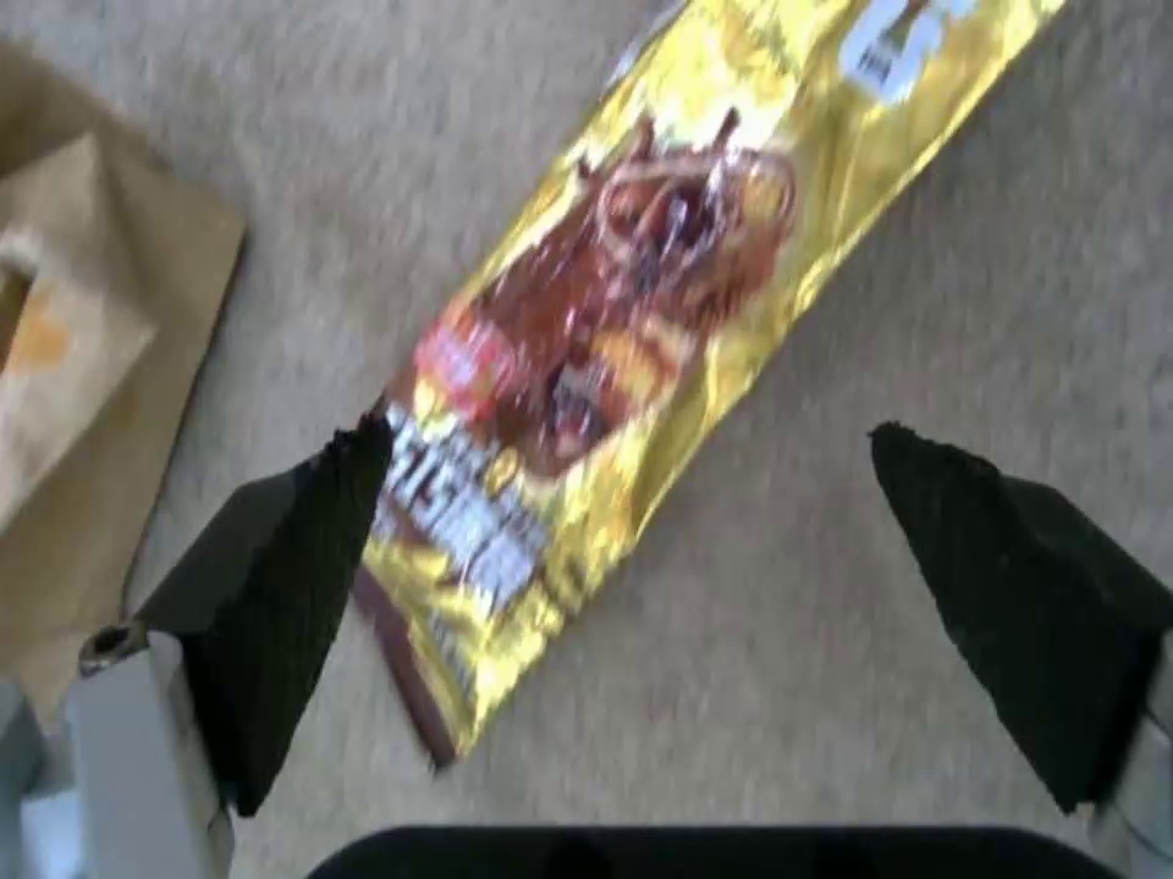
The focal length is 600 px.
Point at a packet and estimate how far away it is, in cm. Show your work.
Location: (611, 355)
Edges: (525, 206), (753, 385)
Apparent span = √((753 − 525)² + (385 − 206)²) = 290 px
Actual span ≈ 7.5 cm
Depth = focal length × actual span / apparent span = 600 × 7.5 / 290 = 15.5 cm
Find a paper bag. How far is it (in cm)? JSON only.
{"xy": [87, 368], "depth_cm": 16.2}
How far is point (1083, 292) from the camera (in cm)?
14.5
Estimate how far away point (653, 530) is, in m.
0.174
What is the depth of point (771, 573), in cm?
16.7
